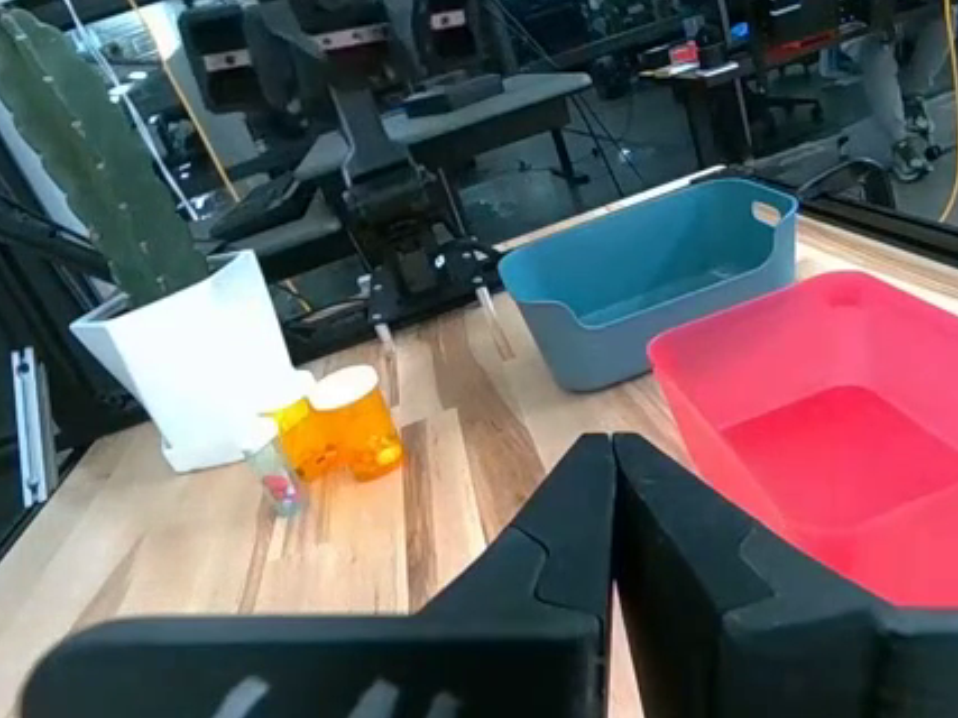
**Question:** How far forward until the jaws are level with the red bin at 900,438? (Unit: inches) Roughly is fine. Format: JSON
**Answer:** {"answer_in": 9}

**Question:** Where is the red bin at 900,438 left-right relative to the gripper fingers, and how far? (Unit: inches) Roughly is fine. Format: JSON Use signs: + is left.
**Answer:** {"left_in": -7}

